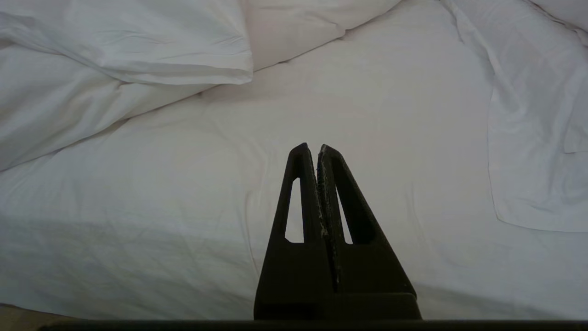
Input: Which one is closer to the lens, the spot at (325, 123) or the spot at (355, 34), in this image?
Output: the spot at (325, 123)
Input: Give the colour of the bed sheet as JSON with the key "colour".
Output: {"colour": "white"}
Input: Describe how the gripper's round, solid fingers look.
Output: They're tapered, with slots cut through them.
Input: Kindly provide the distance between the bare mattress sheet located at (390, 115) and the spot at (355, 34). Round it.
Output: approx. 31 cm
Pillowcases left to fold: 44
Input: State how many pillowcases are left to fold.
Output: There are 44 pillowcases left to fold.
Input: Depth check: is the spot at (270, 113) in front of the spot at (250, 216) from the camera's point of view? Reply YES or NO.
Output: NO
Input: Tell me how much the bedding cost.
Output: I can't tell what the bedding cost from a photo.
